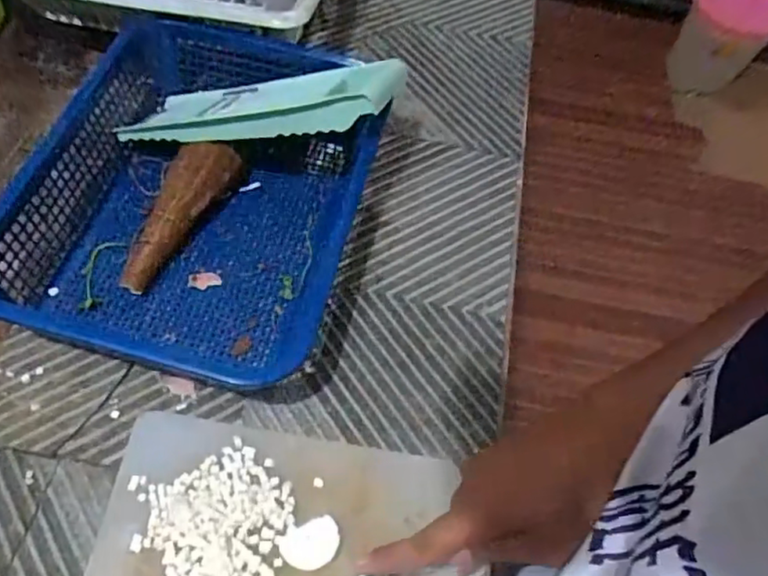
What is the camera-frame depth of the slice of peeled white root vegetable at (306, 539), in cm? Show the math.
Opposite edges: (278, 543), (340, 543)
True size across the line of sight ≈ 4.3 cm
Size in the image = 340 - 278 = 62 px
Focal length ≈ 630 px
Depth = focal length * true size / size in the image = 630 * 4.3 / 62 = 43.7 cm
